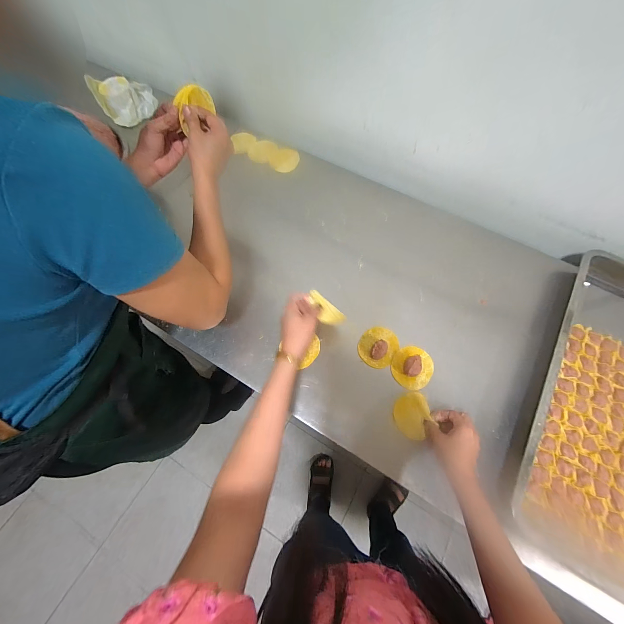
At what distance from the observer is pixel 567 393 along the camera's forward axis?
481 mm

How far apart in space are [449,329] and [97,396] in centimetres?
63.7

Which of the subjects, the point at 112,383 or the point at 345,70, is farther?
the point at 345,70

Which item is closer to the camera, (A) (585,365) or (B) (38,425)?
(B) (38,425)

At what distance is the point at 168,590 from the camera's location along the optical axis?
188 mm

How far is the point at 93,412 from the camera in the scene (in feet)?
1.247

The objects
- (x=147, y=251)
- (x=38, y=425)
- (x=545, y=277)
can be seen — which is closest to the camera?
(x=147, y=251)

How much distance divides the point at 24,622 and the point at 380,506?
141.7 centimetres

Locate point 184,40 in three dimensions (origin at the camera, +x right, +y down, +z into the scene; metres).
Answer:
(-0.352, -0.746, 0.731)

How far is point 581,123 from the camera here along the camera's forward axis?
49.7 centimetres

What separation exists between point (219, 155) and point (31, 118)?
28.7 centimetres

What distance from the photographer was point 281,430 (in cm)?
37.5

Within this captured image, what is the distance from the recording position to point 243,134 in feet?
2.531

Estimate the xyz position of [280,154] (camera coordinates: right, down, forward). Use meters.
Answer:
(-0.087, -0.440, 0.744)

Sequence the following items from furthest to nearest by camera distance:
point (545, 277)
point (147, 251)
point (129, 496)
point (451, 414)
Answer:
point (129, 496) > point (545, 277) > point (451, 414) > point (147, 251)

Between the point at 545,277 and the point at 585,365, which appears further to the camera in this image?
the point at 545,277

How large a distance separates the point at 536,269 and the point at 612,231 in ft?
0.575

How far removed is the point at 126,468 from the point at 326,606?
4.261 ft

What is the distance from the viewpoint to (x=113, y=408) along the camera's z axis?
1.350 feet

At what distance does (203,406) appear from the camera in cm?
73.6

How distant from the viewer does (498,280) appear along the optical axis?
595 millimetres

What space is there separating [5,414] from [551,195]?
99.5cm

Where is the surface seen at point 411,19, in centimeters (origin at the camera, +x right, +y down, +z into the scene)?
(19.2, -56.5, 51.3)
